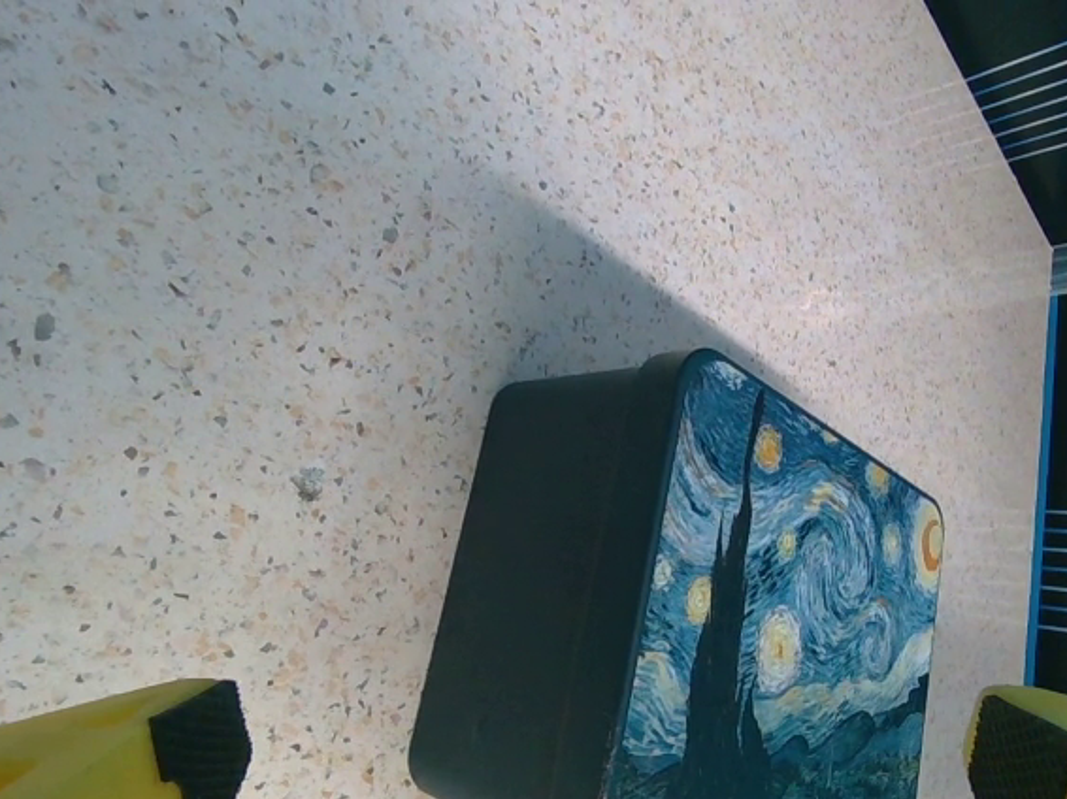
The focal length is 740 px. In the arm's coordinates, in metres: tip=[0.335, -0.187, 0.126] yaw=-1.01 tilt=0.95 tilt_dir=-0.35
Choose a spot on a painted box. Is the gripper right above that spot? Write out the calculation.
Painted box: pixel (779, 622)
Spot straight below the gripper: (242, 613)
Gap right in the picture ≈ 0.113 m
Gap up in the picture ≈ -0.007 m
Picture right, in the arm's axes = (cos(yaw), sin(yaw)) = (cos(-1.01), sin(-1.01)) = (0.532, -0.847)
Picture up, in the arm's axes = (-sin(yaw), cos(yaw)) = (0.847, 0.532)
Move = gap right · picture right + gap up · picture up = 0.113 · (0.532, -0.847) + (-0.007) · (0.847, 0.532) = (0.054, -0.099) m
Target = tip + move = (0.335, -0.187) + (0.054, -0.099) = (0.389, -0.286) m
Length of the move = √(0.054² + (-0.099)²) = 0.113 m
Lined up (within 0.02 m)? 0.113 ≥ 0.02, so no
